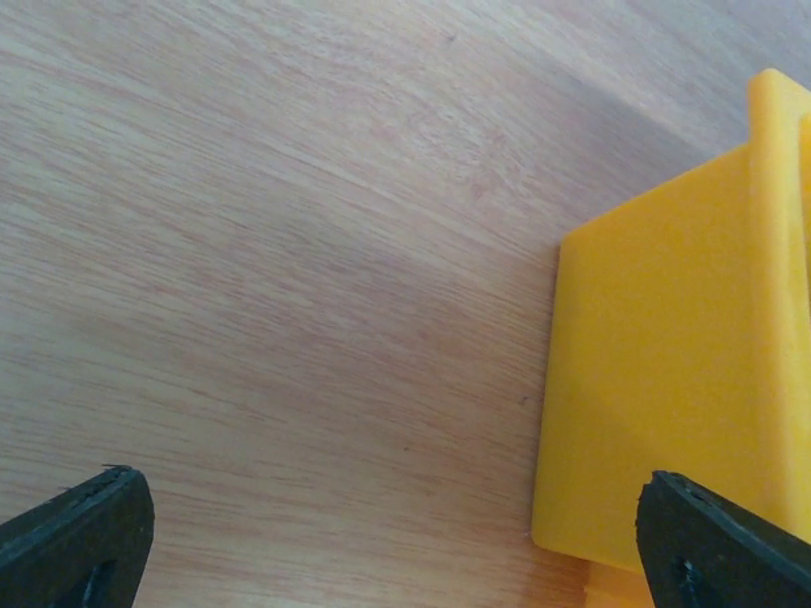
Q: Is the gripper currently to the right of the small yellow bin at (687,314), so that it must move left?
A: no
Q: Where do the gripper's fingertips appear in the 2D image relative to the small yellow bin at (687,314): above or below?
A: below
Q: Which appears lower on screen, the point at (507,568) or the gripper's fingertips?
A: the point at (507,568)
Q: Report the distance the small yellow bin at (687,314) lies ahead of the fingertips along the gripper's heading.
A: 4.0 cm
